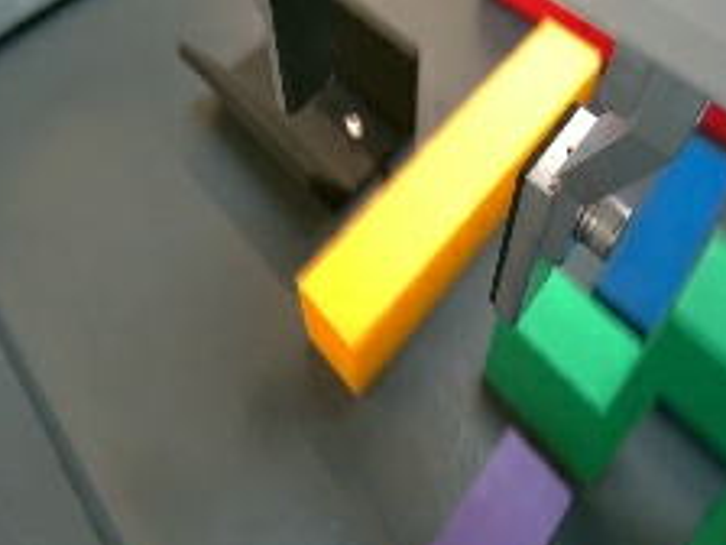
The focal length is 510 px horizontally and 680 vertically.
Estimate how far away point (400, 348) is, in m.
0.256
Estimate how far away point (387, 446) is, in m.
0.235
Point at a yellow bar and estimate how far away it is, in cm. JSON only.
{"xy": [364, 296], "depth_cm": 22.5}
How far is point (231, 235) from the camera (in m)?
0.289
